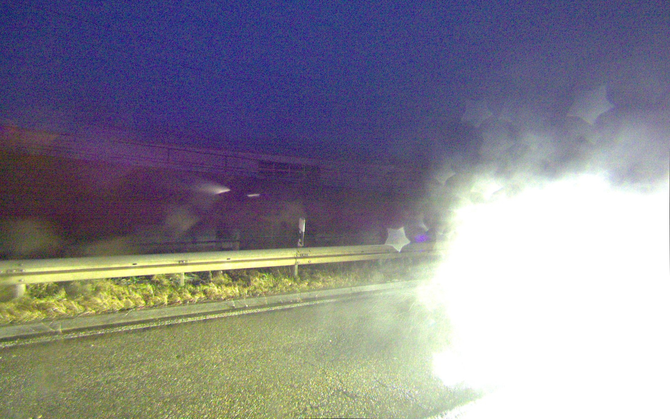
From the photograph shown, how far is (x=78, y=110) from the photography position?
768 inches

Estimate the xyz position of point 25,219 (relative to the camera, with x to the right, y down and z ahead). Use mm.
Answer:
(-16914, 391, 18634)

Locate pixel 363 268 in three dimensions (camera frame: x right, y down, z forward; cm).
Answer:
(54, 113, 714)

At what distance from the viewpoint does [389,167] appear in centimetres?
2953

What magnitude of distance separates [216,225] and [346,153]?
11939mm

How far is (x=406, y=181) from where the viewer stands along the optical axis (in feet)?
99.6

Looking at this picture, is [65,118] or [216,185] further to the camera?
[65,118]

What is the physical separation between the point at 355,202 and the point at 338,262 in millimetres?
13542

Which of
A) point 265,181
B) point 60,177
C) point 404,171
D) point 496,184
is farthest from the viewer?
point 496,184

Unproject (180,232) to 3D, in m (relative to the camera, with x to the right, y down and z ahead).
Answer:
(-10.15, 1.23, 22.19)

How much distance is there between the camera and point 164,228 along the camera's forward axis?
21.7 meters

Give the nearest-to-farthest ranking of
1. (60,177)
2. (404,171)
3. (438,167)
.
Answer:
1. (60,177)
2. (404,171)
3. (438,167)

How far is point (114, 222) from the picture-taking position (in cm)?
2050

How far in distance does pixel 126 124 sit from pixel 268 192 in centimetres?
1047

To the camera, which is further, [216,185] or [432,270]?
[216,185]

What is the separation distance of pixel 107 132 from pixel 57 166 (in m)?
7.94

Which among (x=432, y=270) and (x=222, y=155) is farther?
(x=222, y=155)

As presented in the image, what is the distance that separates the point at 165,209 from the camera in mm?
21711

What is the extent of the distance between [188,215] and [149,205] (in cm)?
230

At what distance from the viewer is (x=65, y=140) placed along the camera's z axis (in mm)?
19239

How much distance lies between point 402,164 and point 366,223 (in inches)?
238

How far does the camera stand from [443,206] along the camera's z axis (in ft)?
75.1

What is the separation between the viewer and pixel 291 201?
19.6 metres
